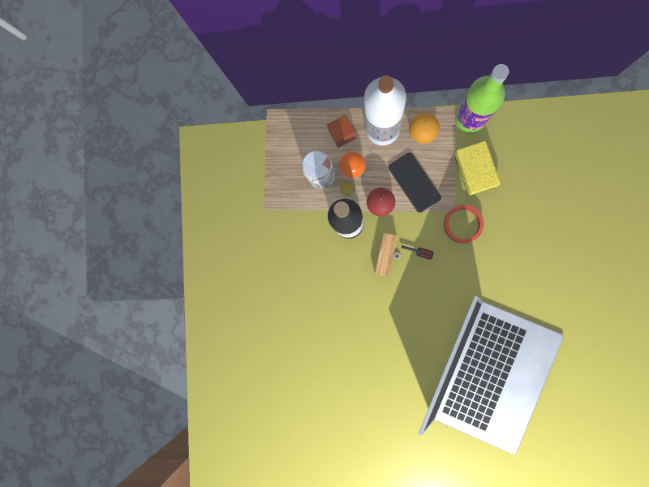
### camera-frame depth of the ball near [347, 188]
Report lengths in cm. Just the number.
123.1

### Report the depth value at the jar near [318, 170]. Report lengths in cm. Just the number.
114.9

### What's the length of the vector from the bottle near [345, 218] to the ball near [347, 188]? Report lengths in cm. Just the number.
23.6

